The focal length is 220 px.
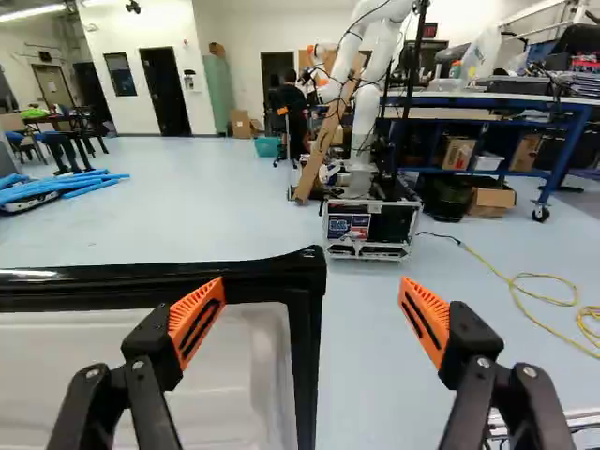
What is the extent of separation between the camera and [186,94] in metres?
5.570

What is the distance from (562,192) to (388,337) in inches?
134.26

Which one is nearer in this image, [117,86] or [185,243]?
[185,243]

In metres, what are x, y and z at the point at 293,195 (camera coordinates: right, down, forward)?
(-0.160, -0.409, 2.353)

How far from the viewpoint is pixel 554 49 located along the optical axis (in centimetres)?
358.3

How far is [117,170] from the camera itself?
11.115 ft

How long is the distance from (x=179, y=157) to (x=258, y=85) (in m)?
3.093

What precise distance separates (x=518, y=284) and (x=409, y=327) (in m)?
0.837

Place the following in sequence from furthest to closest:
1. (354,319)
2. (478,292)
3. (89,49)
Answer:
(89,49), (478,292), (354,319)

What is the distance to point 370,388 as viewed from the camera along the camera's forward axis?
0.847 meters

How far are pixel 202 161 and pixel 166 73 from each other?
11.381 feet

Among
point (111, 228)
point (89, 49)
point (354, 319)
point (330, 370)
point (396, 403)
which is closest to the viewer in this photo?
point (396, 403)

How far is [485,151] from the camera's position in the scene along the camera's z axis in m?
2.074

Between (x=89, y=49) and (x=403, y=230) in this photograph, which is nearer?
(x=403, y=230)

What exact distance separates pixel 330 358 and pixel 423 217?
65.19 inches

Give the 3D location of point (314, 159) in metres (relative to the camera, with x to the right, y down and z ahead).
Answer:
(0.052, -0.721, 2.162)

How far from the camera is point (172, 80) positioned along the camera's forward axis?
548.4cm

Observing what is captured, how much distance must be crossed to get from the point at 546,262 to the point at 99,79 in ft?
29.162

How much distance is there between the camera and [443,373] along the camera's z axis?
0.119 meters

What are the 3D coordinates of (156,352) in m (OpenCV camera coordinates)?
(-0.074, 0.057, 0.107)

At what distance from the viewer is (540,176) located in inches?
76.89

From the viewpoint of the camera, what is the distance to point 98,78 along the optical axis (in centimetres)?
540.3

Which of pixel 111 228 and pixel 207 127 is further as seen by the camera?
pixel 207 127
